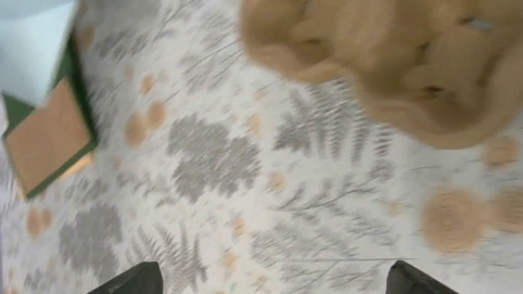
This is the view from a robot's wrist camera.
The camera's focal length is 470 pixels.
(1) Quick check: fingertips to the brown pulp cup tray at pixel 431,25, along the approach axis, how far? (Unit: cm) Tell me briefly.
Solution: Roughly 20.6 cm ahead of the tips.
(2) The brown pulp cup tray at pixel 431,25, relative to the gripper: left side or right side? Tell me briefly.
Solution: Right, that's it.
